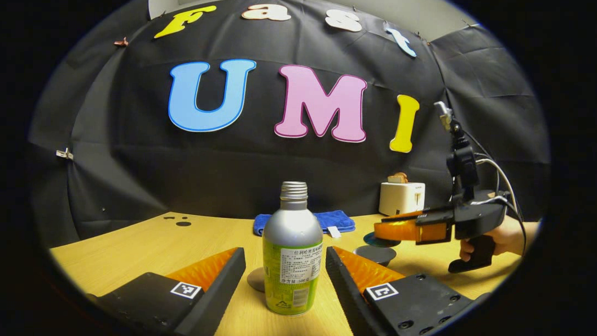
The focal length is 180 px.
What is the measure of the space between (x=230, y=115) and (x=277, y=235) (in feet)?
1.70

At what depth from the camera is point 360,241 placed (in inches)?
17.02

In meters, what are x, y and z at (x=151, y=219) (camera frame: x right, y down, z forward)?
(-0.530, 0.217, 0.447)

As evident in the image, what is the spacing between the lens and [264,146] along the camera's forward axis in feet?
1.88

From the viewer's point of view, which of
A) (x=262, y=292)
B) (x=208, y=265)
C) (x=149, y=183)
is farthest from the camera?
(x=149, y=183)

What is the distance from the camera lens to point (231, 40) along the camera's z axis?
51.3 cm

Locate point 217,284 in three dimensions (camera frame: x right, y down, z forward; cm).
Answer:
(-4.9, 8.3, 7.8)

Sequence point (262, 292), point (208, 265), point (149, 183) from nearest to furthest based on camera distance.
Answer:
point (208, 265), point (262, 292), point (149, 183)

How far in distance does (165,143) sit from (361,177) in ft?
2.54

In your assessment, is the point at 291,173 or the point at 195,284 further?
the point at 291,173

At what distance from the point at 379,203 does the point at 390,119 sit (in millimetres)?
421

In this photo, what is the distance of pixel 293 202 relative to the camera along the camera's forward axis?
159mm

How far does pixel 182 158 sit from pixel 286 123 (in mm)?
398

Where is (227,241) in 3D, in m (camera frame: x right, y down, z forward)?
(-0.185, 0.222, 0.397)

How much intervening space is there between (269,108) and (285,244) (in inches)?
20.70

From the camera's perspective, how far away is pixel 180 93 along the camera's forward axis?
1.614 feet

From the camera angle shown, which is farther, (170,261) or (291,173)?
(291,173)

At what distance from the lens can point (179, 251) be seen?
0.30m

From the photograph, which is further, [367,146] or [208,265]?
[367,146]

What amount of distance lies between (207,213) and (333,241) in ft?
1.49

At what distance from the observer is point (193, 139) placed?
1.730 ft

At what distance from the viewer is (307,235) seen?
0.14 meters

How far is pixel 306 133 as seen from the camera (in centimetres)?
59.4
